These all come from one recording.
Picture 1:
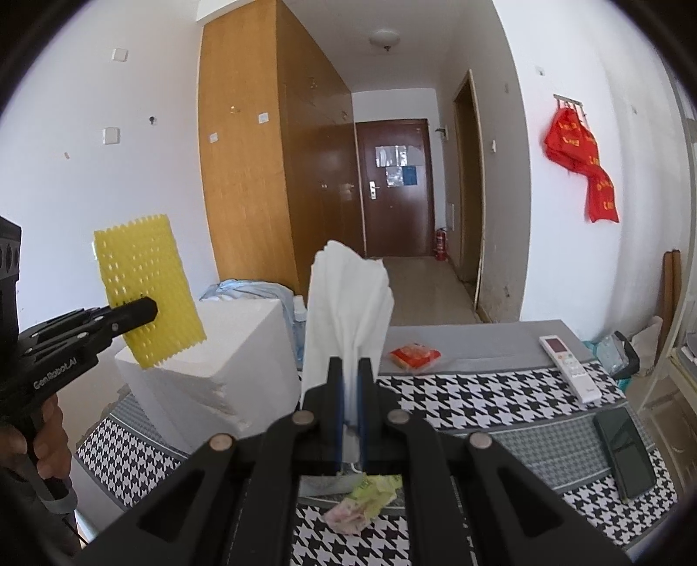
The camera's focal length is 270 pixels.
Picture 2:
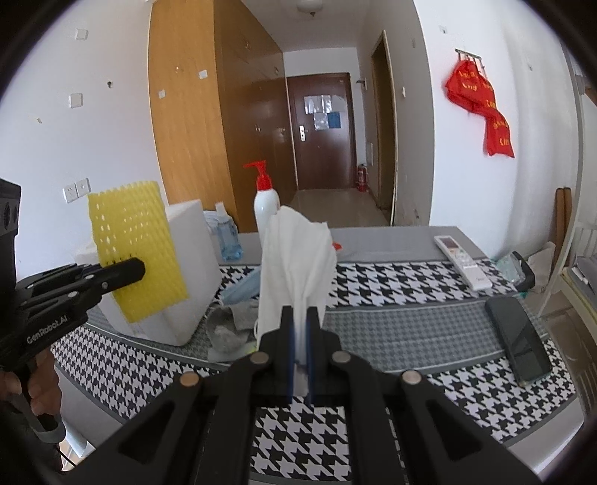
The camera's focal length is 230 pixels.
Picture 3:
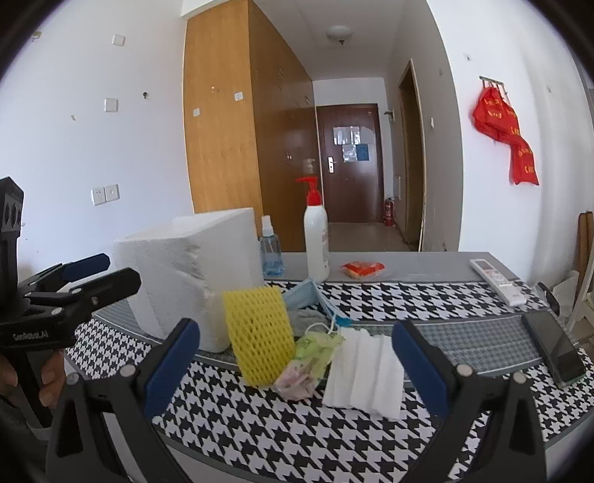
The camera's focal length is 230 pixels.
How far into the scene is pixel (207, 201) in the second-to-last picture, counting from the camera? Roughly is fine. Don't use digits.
one hundred fifty centimetres
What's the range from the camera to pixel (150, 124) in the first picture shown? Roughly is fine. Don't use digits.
eighty-nine centimetres
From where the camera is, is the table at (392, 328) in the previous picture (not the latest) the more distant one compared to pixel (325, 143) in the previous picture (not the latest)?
no
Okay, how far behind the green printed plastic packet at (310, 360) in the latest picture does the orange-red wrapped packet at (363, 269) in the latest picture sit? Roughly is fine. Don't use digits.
twenty-two centimetres
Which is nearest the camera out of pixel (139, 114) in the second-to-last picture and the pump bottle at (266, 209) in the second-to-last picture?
the pump bottle at (266, 209) in the second-to-last picture
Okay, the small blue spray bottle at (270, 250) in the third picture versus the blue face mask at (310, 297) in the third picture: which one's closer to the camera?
the blue face mask
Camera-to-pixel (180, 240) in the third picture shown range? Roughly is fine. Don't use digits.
twenty-three centimetres
